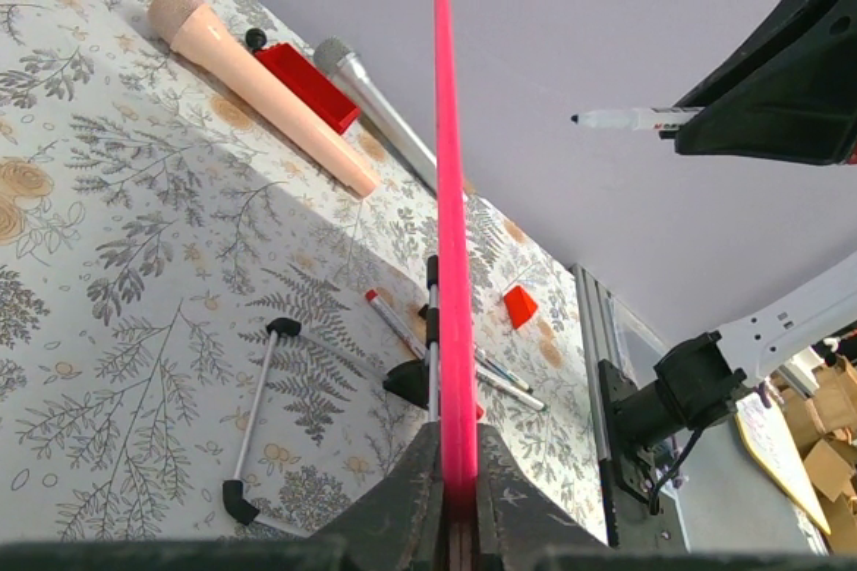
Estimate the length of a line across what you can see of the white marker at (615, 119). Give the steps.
True size ≈ 5.8 cm
Endpoints: (572, 119), (690, 119)
Apparent size = 690 − 572 = 118 px
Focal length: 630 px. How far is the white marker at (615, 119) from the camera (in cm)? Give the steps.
Distance = focal length × true size ÷ apparent size = 630 × 5.8 ÷ 118 = 31.0 cm
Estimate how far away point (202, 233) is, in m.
0.441
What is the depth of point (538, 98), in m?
0.800
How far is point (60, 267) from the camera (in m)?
0.347
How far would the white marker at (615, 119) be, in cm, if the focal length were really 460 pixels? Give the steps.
Distance = focal length × true size ÷ apparent size = 460 × 5.8 ÷ 118 = 22.6 cm
